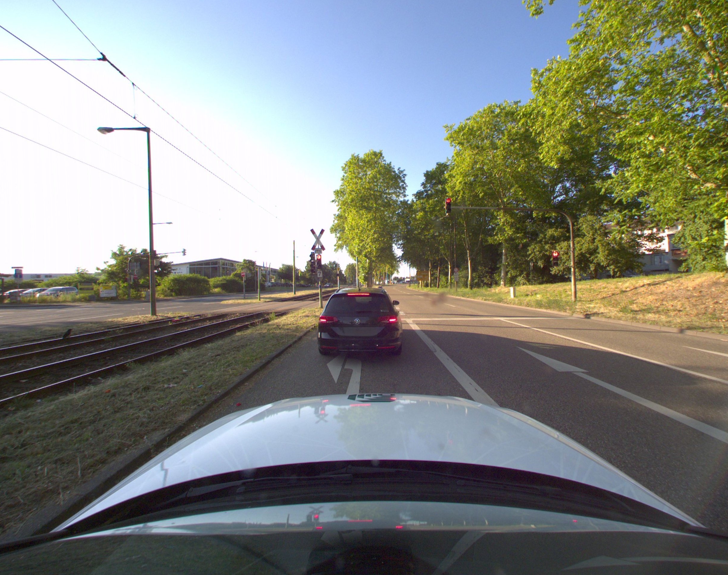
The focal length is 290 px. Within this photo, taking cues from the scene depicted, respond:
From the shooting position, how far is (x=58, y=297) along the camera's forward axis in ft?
117

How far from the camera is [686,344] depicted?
672cm

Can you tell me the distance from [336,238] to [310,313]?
49.9 meters

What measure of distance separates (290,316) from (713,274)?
18.2m

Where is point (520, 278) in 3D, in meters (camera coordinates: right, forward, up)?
(20.91, 38.55, 1.20)

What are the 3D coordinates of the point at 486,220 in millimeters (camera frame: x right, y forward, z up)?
(21361, 50123, 11522)

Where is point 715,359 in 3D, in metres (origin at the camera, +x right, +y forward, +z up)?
(6.74, 5.50, -1.35)

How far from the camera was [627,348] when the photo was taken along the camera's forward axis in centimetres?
648

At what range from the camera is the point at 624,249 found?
24289 mm

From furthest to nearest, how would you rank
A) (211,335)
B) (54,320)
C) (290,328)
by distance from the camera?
(54,320) > (211,335) > (290,328)

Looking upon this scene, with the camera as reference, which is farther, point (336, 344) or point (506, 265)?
point (506, 265)

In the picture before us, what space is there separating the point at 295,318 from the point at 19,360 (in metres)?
7.29

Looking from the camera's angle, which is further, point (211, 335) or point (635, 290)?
point (635, 290)

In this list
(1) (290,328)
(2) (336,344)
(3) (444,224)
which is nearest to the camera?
(2) (336,344)

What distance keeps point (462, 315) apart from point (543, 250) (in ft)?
65.7

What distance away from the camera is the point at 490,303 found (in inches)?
860

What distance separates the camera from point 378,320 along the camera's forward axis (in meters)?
5.49

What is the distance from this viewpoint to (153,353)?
654 cm

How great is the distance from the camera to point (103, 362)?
6.54 meters

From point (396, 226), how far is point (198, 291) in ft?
126

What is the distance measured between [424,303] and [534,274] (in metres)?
21.3

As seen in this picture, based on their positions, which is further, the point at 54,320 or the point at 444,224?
the point at 444,224

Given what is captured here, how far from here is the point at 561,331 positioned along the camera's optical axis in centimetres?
879
